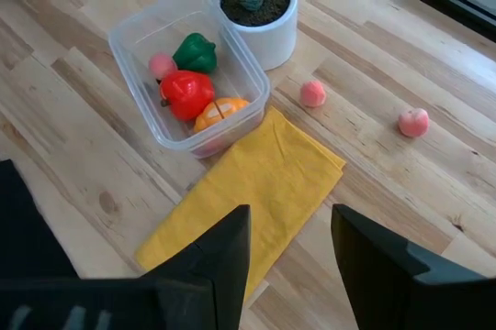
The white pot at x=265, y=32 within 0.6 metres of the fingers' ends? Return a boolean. true
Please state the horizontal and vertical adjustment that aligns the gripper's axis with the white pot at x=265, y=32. left: 0.013 metres, up: 0.078 metres
